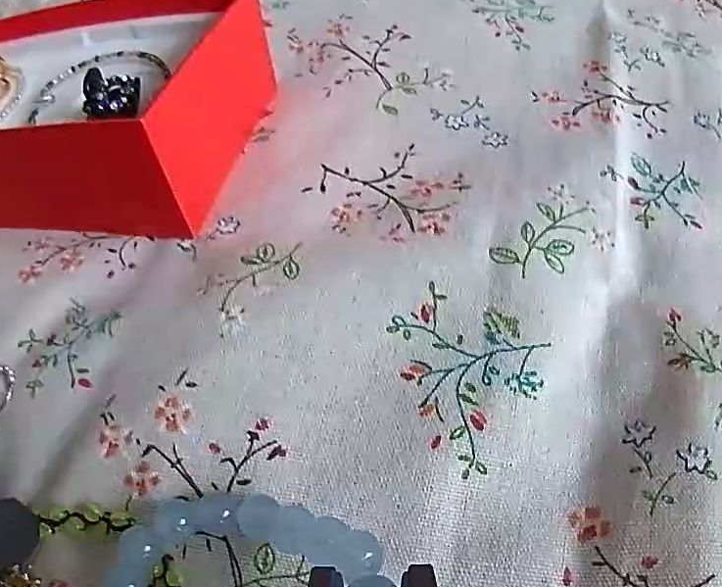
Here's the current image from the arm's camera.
depth reading for the red box located at (x=69, y=162) ... 19cm.
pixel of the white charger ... No white charger in view.
